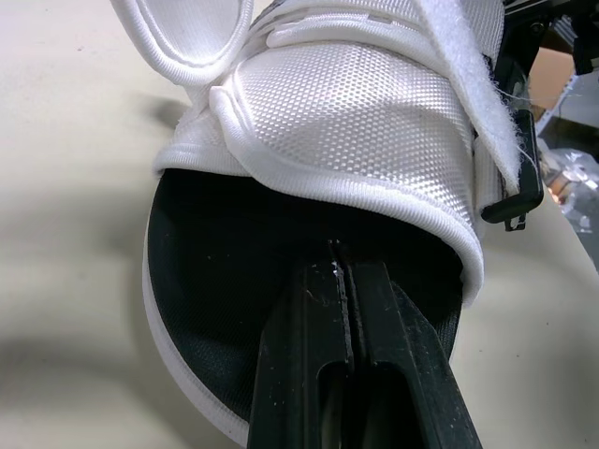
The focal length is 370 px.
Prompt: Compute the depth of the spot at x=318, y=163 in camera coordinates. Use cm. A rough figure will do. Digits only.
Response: 8

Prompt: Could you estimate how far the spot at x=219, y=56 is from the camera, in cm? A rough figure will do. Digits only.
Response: 11

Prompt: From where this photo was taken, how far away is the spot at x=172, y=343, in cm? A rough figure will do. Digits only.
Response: 9

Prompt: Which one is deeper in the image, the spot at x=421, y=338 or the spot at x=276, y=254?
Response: spot at x=276, y=254

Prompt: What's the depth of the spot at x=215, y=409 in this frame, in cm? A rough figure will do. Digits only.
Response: 8

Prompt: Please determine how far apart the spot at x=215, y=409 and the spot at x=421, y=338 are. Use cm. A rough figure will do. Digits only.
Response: 5

